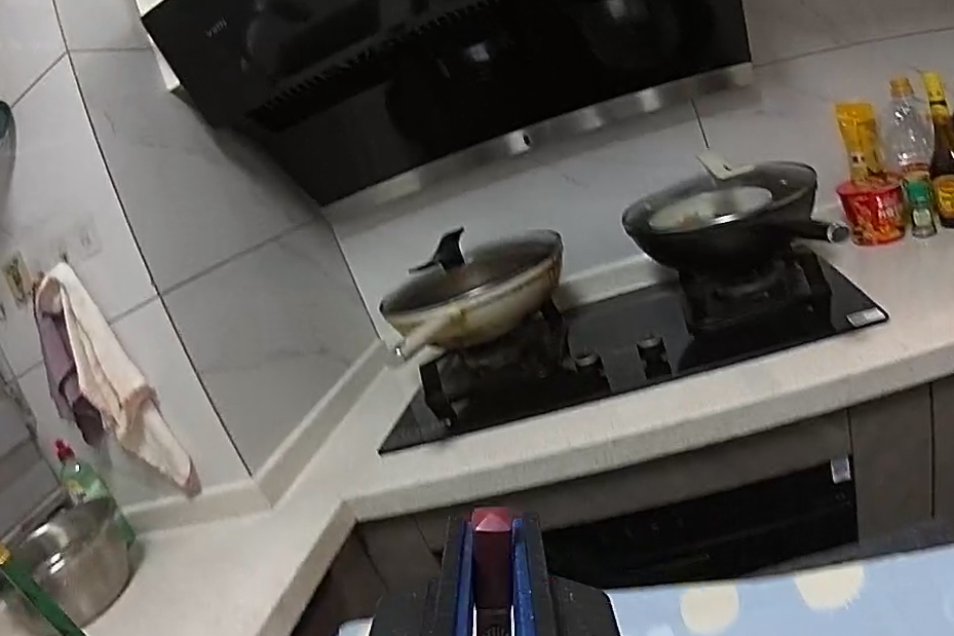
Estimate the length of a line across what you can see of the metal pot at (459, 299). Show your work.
Physical size ~ 30.1 cm
Edges: (380, 308), (562, 263)
Size in the image = sqrt((562 - 380)**2 + (308 - 263)**2) = 187 px
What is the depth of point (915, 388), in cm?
66.1
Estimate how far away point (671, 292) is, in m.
1.116
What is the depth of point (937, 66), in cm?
94.3
